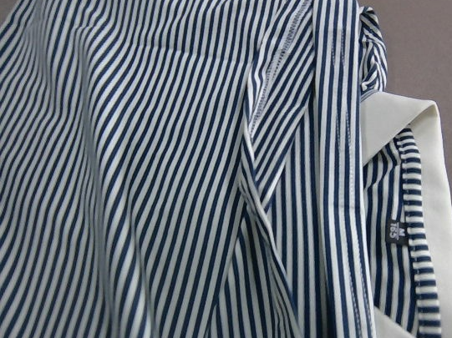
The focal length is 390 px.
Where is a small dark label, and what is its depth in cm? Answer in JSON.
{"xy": [396, 229], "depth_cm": 22.1}
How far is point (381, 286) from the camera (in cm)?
21.4
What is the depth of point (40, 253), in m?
0.226
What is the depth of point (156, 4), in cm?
30.3
